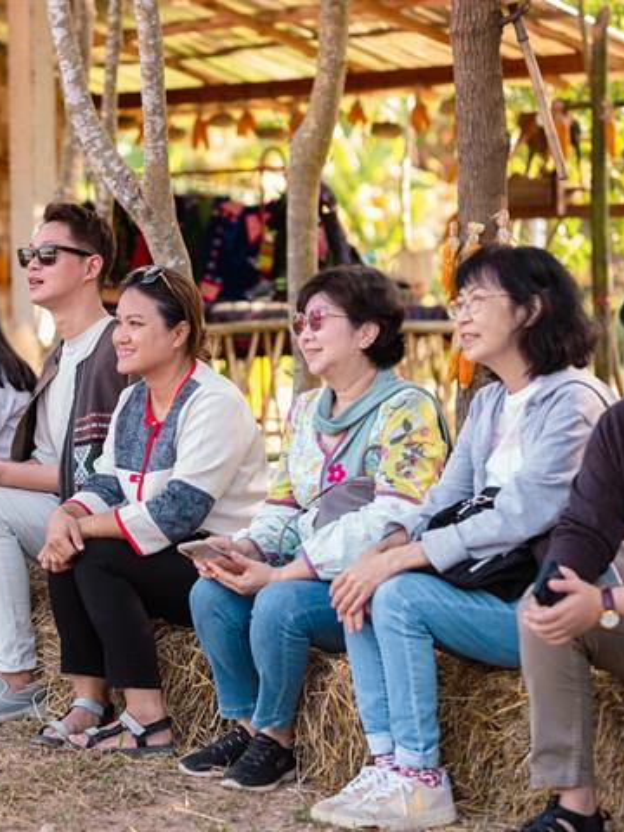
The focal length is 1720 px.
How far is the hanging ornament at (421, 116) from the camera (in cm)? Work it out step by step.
Edges: (420, 97), (420, 132)
True size ≈ 22.5 cm
Size in pixels = 132 - 97 = 35 px
Depth = focal length × true size / size in pixels = 1720 × 22.5 / 35 = 1105.7 cm
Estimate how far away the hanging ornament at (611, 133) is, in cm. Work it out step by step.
Edges: (607, 103), (612, 158)
True size ≈ 29.8 cm
Size in pixels = √((612 - 607)² + (158 - 103)²) = 55 px
Depth = focal length × true size / size in pixels = 1720 × 29.8 / 55 = 931.9 cm
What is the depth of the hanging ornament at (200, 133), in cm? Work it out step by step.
Edges: (198, 113), (200, 148)
True size ≈ 24.6 cm
Size in pixels = √((200 - 198)² + (148 - 113)²) = 35 px
Depth = focal length × true size / size in pixels = 1720 × 24.6 / 35 = 1208.9 cm
